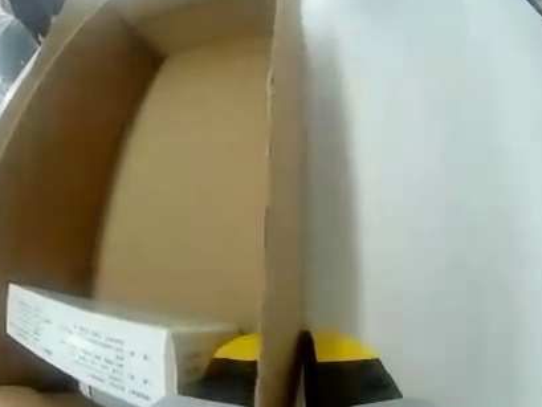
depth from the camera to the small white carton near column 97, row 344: 0.074 metres
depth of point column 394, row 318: 0.117 metres
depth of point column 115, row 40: 0.179 metres
